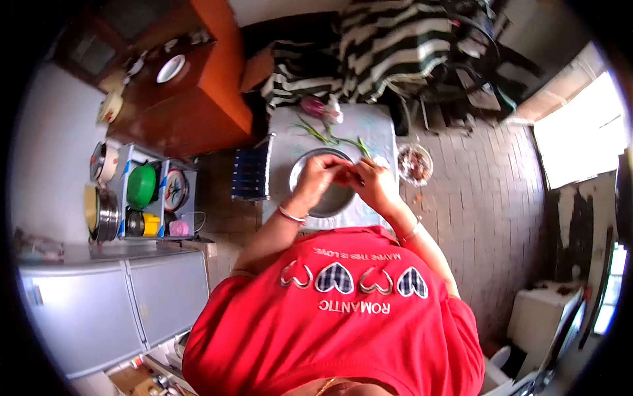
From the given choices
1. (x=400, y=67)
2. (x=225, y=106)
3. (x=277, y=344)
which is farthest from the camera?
(x=225, y=106)

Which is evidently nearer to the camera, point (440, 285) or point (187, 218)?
point (440, 285)

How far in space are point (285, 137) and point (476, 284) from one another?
6.009ft

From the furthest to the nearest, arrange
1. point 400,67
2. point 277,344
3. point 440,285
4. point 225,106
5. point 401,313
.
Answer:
1. point 225,106
2. point 400,67
3. point 440,285
4. point 401,313
5. point 277,344

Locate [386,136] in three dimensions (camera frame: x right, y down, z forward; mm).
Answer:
(338, -328, 998)

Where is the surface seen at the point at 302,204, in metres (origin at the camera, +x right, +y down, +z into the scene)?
(-0.038, 0.009, 0.383)

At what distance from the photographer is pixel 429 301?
0.216 meters

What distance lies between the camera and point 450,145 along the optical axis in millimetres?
1343

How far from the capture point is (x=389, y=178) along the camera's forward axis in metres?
0.350

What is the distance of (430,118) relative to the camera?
1.316m

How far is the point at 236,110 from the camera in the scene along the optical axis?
98.0cm

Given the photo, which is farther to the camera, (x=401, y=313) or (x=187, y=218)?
(x=187, y=218)

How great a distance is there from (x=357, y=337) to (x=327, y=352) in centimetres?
3.7

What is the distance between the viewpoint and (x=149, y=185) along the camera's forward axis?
1.007 m

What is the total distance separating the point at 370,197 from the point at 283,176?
2.344ft

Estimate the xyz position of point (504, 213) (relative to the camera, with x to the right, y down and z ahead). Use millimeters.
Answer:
(1583, 123, 1231)

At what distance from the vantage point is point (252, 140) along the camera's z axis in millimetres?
1151

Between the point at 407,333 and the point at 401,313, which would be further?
the point at 401,313

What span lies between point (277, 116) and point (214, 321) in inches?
43.22

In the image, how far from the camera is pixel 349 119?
1037 millimetres

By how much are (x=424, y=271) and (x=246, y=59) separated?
4.657 ft

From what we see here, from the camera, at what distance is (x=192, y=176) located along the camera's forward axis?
1.439 metres

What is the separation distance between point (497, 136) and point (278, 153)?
1897 mm
